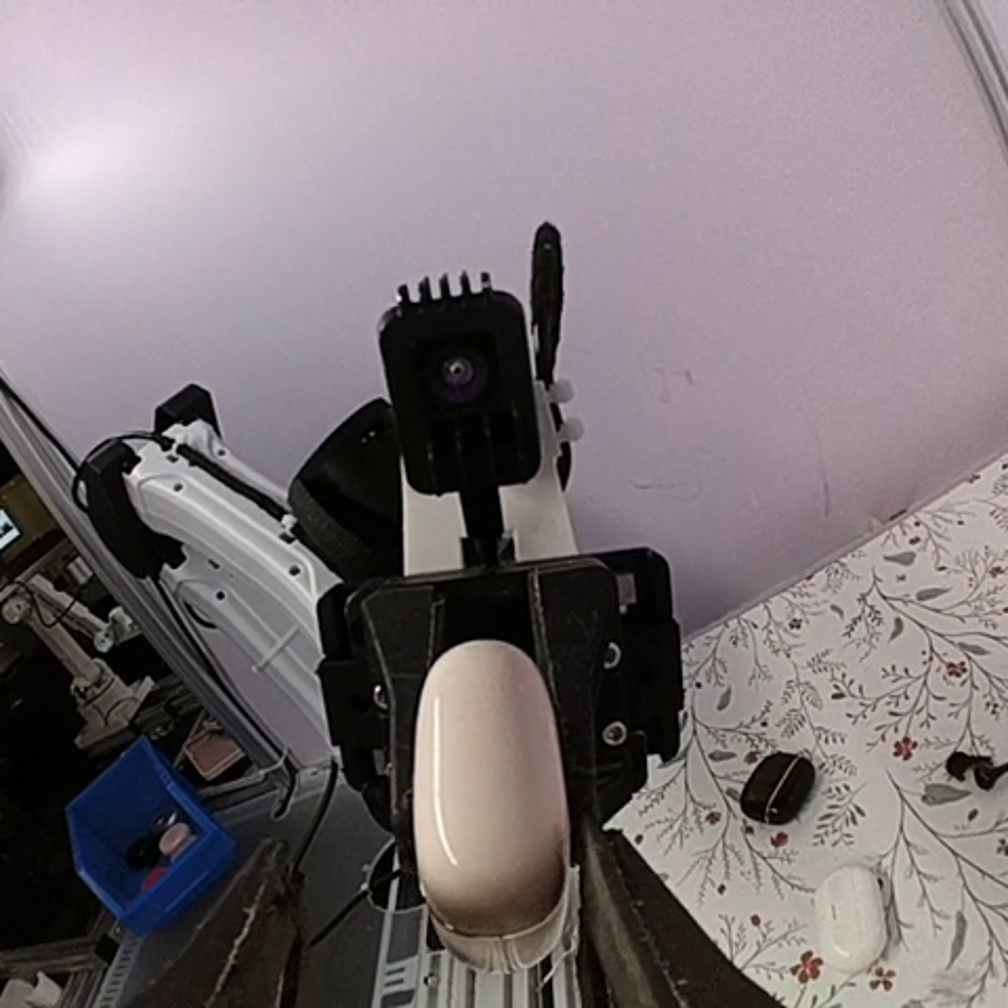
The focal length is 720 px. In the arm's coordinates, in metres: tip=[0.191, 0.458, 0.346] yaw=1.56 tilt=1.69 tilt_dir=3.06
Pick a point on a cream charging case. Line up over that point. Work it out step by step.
Cream charging case: at (851, 897)
Going straight down, the gripper lands at: (440, 866)
Offset right in the image ≈ 0.080 m
Offset up in the image ≈ 0.153 m (measured in the arm's xy plane; from this camera angle, the point appears below the landing spot)
Image right, in the arm's axes = (cos(yaw), sin(yaw)) = (cos(1.56), sin(1.56)) = (0.011, 1.000)
Image up, in the arm's axes = (-sin(yaw), cos(yaw)) = (-1.000, 0.011)
Move = offset right × image right + offset up × image up = 0.080 × (0.011, 1.000) + 0.153 × (-1.000, 0.011) = (-0.152, 0.082) m
New position = tip + move = (0.191, 0.458) + (-0.152, 0.082) = (0.039, 0.540) m
Length of the move = √((-0.152)² + 0.082²) = 0.173 m
Lined up before the move (within 0.02 m)? 0.173 ≥ 0.02, so no
